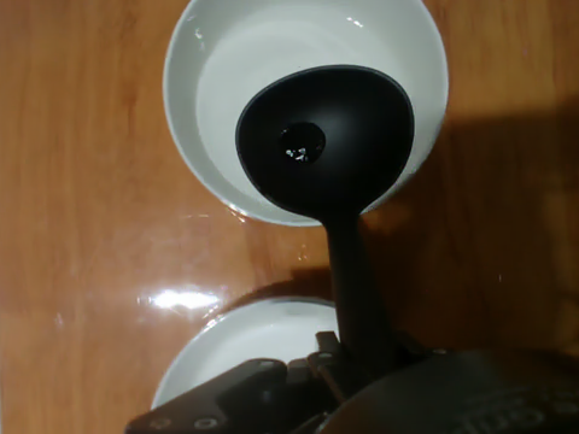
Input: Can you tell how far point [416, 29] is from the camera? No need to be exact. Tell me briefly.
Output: From the lens, point [416, 29] is about 365 millimetres away.
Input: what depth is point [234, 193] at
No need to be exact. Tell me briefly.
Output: The z-distance from the camera to point [234, 193] is 369 millimetres.
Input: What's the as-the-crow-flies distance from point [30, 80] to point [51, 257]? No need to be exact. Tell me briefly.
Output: The Euclidean distance from point [30, 80] to point [51, 257] measures 138 millimetres.
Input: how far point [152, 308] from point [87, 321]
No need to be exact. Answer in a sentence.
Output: The real-world distance between point [152, 308] and point [87, 321] is approximately 49 millimetres.
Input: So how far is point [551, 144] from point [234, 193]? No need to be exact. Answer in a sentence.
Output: Point [234, 193] lies at a distance from point [551, 144] of about 253 millimetres.
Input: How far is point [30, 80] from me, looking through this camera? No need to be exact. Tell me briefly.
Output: The camera is separated from point [30, 80] by 416 millimetres.
